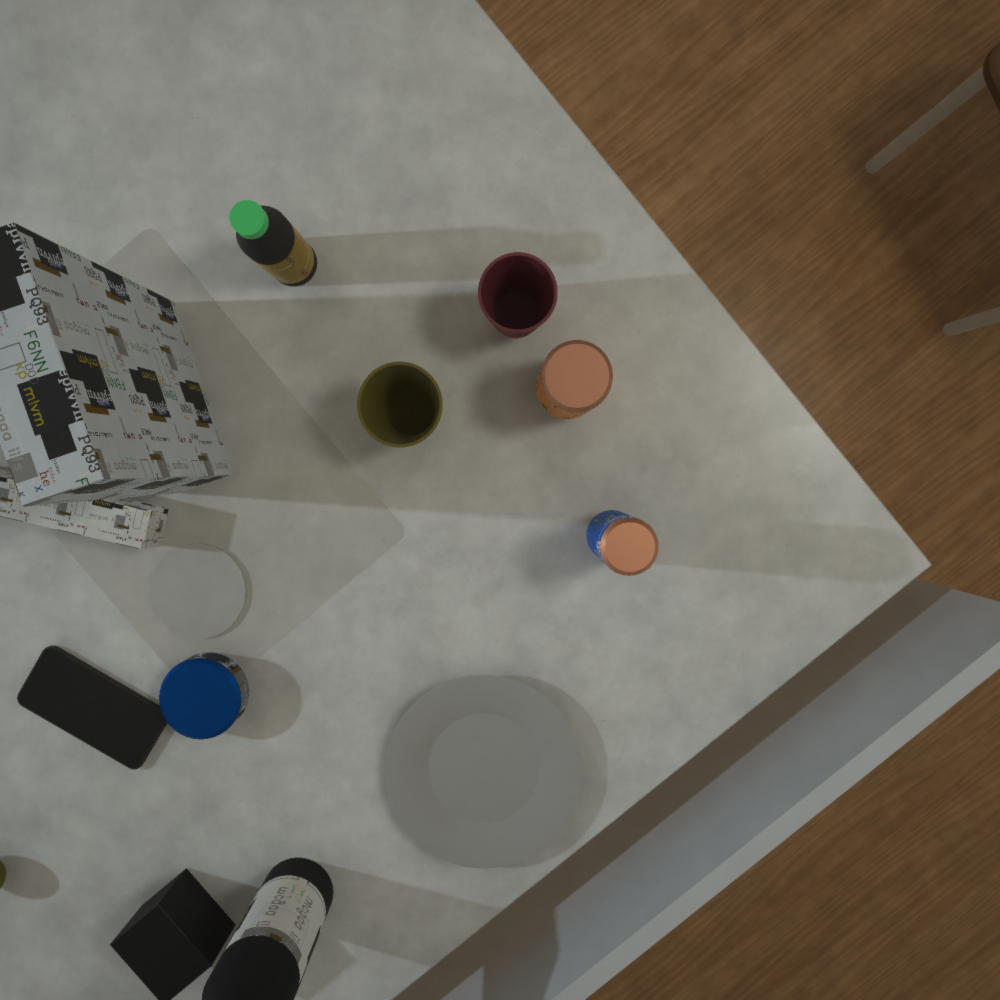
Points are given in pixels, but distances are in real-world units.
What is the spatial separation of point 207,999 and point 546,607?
0.46 m

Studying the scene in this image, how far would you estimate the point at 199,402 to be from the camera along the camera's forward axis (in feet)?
2.80

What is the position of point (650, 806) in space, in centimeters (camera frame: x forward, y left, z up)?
(98.4, -17.7, -36.0)

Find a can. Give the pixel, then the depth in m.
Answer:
[573, 379], 0.761 m

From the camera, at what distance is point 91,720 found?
89.1 cm

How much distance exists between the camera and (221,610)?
35.03 inches

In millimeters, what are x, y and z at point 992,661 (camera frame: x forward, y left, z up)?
(779, -457, -150)

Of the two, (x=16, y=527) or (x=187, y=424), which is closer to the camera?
(x=187, y=424)

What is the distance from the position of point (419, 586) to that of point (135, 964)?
0.47 metres

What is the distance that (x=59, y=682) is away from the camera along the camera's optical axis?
890 millimetres

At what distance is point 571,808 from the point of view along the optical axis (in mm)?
886

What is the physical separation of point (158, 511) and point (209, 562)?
0.243 feet

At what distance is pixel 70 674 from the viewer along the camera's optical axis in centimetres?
88.9

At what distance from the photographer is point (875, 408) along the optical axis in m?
1.78

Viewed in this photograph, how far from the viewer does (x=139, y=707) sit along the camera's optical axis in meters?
0.89

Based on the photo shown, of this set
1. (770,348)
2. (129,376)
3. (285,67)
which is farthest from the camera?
(770,348)

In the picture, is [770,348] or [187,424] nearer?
[187,424]

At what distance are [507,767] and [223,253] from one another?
2.035ft
